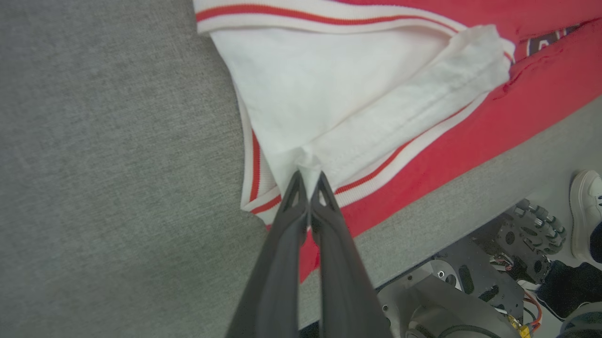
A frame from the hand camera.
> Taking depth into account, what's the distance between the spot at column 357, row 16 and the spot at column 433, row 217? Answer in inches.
5.4
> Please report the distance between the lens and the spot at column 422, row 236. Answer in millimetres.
160
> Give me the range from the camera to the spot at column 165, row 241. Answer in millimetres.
115
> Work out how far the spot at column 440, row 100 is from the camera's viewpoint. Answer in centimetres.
11.8
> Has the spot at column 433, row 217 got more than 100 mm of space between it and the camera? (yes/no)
yes
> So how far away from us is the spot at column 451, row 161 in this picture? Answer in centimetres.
14.8
